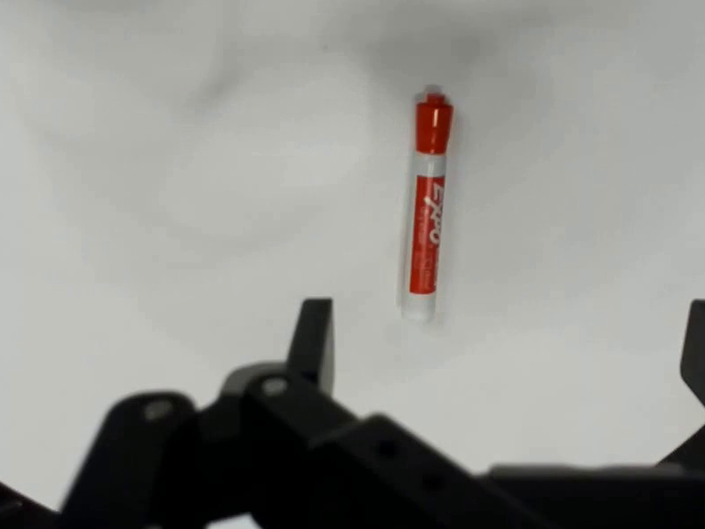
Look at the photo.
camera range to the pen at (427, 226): 13.2 in
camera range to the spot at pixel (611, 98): 12.6 in
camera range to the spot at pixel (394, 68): 12.7 in
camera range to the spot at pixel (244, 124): 13.3 in
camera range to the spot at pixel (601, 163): 13.1 in
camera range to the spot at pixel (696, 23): 12.0 in
